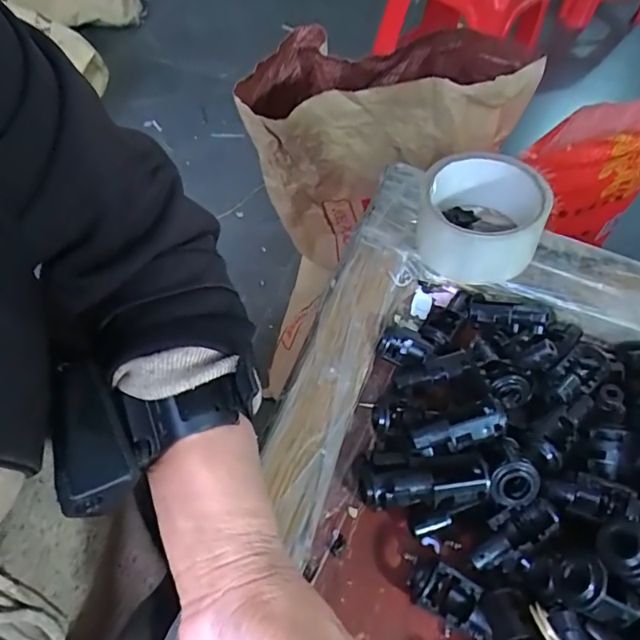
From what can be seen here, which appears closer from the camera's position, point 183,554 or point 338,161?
point 183,554

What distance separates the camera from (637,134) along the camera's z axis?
24.49 inches

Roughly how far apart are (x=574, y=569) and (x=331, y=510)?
129 mm

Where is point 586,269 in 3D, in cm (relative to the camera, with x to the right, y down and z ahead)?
(20.2, -3.8, 39.0)

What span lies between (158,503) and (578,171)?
626mm

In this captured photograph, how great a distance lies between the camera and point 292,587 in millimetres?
209

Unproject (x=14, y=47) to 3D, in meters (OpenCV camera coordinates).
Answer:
(-0.120, -0.107, 0.202)

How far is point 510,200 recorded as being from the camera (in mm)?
408

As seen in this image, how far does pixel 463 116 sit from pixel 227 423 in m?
0.514

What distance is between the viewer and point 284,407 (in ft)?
1.061

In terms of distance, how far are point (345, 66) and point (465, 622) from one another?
64.7 centimetres

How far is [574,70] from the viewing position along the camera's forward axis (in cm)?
225.4

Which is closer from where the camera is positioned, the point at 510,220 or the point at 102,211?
the point at 102,211

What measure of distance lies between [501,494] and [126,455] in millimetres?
195

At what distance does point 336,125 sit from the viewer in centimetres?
66.1

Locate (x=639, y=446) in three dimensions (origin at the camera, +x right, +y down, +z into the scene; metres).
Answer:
(0.178, 0.070, 0.287)

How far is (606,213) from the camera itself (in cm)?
71.8

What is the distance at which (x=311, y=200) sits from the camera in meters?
0.840

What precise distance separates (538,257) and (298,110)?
0.372m

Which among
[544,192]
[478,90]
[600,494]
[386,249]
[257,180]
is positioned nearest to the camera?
[600,494]

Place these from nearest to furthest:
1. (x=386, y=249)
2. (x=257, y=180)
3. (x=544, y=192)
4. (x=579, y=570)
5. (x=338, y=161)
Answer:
1. (x=579, y=570)
2. (x=544, y=192)
3. (x=386, y=249)
4. (x=338, y=161)
5. (x=257, y=180)

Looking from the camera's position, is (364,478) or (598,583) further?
(364,478)

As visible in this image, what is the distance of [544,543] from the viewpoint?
27.8 cm
